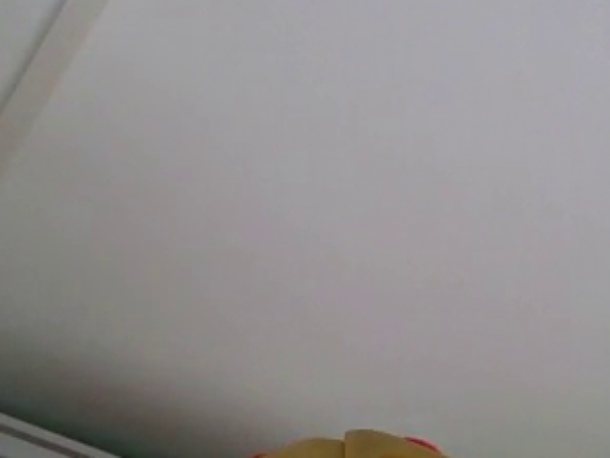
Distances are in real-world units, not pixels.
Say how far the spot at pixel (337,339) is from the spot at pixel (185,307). Approximately 14.2cm.
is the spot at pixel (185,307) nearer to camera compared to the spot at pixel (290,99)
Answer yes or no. No.
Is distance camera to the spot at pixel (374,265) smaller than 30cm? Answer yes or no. No.
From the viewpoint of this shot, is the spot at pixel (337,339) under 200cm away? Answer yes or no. Yes.
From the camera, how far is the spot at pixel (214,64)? Approximately 58.4cm.
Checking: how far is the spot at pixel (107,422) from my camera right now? Approximately 79.1cm.
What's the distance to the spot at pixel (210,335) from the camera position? Approximately 73.2cm.
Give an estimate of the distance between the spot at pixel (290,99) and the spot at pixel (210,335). Approximately 24.5cm.
